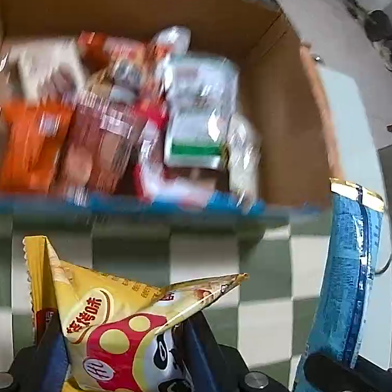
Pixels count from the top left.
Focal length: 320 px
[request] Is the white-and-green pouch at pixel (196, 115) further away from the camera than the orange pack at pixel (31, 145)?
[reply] Yes
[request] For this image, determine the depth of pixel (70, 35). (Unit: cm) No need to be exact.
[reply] Close to 33 centimetres.
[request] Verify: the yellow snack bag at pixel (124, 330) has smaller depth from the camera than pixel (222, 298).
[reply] Yes
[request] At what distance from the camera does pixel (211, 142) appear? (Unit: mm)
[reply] The depth is 322 millimetres.
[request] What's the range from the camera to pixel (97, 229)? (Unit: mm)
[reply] Roughly 297 millimetres from the viewpoint.
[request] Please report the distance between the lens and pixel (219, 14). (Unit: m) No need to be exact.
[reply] It's about 0.34 metres away.
